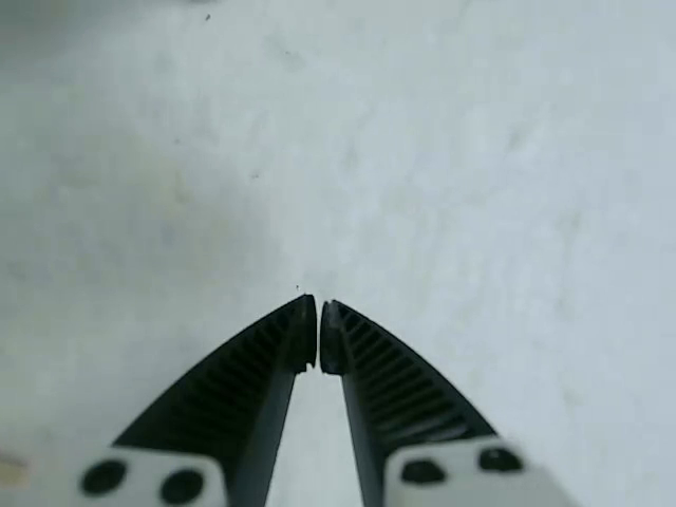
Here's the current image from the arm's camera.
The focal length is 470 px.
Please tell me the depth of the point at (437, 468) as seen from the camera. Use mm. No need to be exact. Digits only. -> 75
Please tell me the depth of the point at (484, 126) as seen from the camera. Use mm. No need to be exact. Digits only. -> 192
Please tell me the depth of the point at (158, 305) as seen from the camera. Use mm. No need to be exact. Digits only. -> 169
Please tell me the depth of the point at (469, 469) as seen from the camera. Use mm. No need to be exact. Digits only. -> 75
